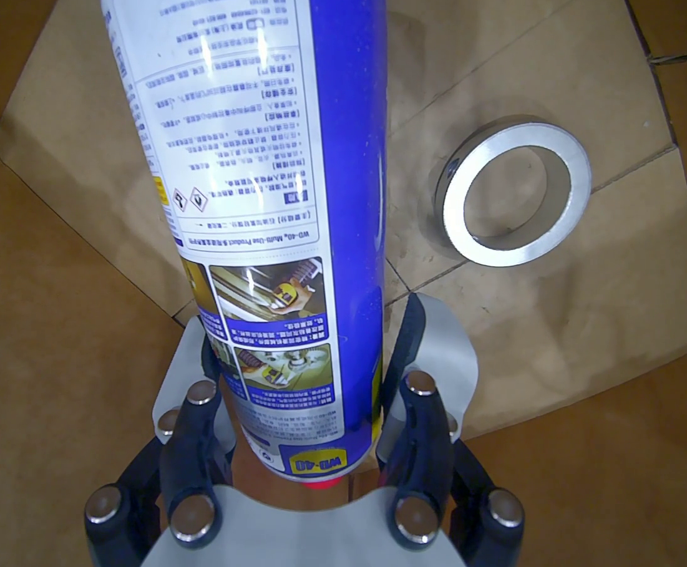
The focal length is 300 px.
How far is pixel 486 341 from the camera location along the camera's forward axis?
15.7cm

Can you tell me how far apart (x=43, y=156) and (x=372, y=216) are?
0.515 ft

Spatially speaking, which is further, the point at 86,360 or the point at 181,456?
the point at 86,360

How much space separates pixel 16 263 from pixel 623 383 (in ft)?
0.98

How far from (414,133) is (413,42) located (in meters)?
0.03

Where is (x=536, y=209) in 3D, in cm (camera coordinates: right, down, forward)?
(7.7, -2.9, 12.4)

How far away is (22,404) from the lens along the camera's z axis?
0.281ft

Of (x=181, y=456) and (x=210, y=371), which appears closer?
(x=181, y=456)

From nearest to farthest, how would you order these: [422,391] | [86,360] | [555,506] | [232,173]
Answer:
[232,173], [422,391], [86,360], [555,506]

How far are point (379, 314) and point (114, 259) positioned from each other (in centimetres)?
14.2

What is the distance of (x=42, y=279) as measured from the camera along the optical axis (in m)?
0.11

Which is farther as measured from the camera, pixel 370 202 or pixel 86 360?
pixel 86 360

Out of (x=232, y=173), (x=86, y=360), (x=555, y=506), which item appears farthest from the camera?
(x=555, y=506)

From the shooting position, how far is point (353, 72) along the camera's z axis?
0.192 ft

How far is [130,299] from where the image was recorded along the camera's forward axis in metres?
0.14

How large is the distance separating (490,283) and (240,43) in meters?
0.13

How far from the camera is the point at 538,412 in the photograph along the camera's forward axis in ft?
0.58

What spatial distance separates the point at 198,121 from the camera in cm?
5.5

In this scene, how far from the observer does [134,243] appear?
0.14 meters

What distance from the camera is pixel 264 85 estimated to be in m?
0.05

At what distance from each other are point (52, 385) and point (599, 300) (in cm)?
23.2

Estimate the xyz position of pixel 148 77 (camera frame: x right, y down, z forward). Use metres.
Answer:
(-0.038, -0.041, 0.056)

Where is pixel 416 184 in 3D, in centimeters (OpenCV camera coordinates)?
(2.9, -3.8, 12.4)
